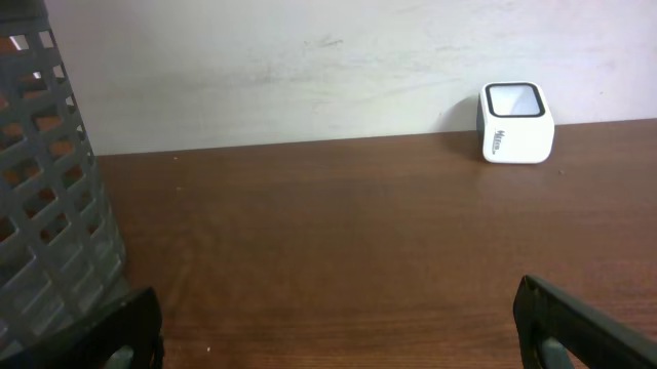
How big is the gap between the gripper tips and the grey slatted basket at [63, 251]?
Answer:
23.9 centimetres
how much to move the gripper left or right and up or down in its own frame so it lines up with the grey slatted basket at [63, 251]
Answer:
left: 19.2 centimetres, then down: 7.6 centimetres
